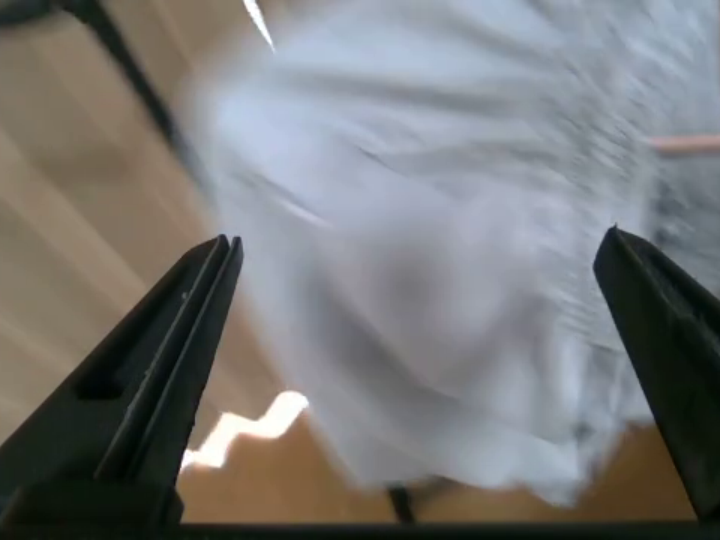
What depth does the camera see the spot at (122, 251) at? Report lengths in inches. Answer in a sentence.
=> Its depth is about 33.6 inches.
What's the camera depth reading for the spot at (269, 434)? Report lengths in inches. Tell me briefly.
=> About 51.4 inches from the camera.
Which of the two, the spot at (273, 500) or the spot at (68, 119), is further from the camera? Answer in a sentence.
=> The spot at (273, 500) is more distant.
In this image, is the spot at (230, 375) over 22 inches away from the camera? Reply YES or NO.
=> YES
